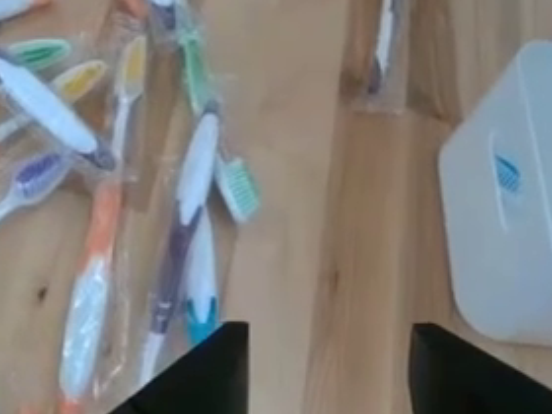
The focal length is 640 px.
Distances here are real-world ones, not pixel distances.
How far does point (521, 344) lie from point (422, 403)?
10.62 inches

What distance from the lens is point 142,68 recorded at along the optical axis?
32.0cm

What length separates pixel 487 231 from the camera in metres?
0.313

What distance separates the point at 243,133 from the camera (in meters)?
0.337

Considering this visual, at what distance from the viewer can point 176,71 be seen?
33.5cm

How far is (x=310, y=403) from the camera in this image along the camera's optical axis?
284 mm

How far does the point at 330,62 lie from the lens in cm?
38.1

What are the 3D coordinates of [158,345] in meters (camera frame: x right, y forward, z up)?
(-0.049, 0.266, -0.058)

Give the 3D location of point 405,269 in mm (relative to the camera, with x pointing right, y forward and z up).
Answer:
(67, 335, -33)

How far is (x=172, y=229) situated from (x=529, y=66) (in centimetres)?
20.0

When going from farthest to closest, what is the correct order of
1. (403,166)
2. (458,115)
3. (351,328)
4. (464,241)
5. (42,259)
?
(458,115) > (403,166) > (464,241) > (351,328) > (42,259)

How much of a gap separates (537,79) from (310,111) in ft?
0.397

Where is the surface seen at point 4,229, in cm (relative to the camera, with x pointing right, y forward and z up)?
(-11.5, 27.0, -1.0)

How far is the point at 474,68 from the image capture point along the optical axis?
0.424 metres

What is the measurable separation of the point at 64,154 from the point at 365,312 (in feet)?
0.523

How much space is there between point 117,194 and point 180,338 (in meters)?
0.071

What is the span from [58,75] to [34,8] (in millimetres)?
49

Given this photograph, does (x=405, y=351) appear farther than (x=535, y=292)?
Yes

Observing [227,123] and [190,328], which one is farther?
[227,123]

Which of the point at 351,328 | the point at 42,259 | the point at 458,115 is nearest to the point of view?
the point at 42,259

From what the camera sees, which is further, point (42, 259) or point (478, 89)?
point (478, 89)

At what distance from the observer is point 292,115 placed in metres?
0.353

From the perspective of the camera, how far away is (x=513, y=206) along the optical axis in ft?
0.966
